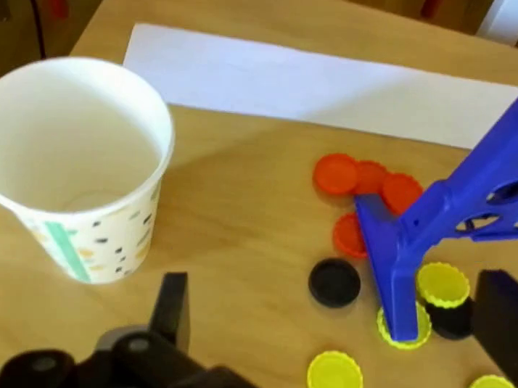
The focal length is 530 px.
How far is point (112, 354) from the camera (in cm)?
11.3
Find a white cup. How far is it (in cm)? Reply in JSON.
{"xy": [68, 170], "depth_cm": 29.5}
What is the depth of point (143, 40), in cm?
40.9
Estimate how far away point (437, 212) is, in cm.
26.0
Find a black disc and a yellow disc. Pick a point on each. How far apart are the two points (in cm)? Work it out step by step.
Black disc: at (334, 283), depth ~ 32.1 cm
Yellow disc: at (334, 378), depth ~ 29.7 cm
Offset across the image ~ 5.0 cm
Depth offset = 32.1 - 29.7 = 2.4 cm
Straight-line distance = sqrt(offset across the image**2 + depth offset**2) = sqrt(5.0**2 + 2.4**2) = 5.5 cm
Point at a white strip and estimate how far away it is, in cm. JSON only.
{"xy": [318, 86], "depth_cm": 40.3}
